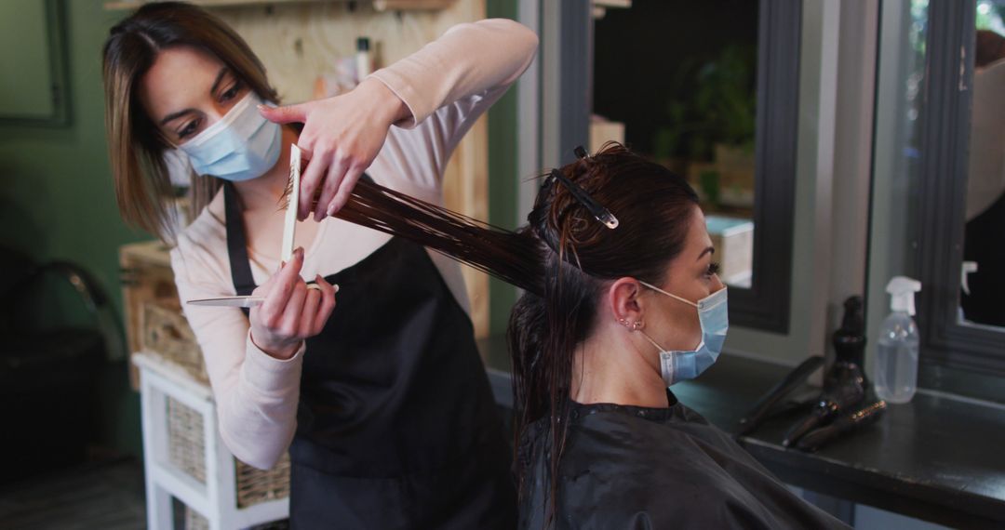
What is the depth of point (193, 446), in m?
2.48
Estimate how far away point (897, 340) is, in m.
1.92
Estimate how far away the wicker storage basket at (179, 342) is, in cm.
260.0
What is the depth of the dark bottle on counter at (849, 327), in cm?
187.9
